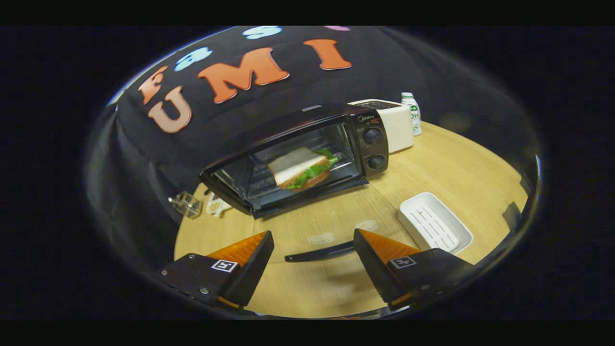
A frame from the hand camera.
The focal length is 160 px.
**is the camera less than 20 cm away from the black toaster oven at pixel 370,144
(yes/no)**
No

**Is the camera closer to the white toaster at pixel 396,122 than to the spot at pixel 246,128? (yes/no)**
Yes

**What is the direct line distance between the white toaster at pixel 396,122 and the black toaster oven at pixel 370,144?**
About 14.8 cm

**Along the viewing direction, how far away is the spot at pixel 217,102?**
About 48.6 cm

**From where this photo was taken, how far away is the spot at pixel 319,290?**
About 20.2 cm

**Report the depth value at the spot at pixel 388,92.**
About 56.7 cm

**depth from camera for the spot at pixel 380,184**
About 33.2 cm

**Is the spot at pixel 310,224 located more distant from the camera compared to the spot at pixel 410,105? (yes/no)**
No

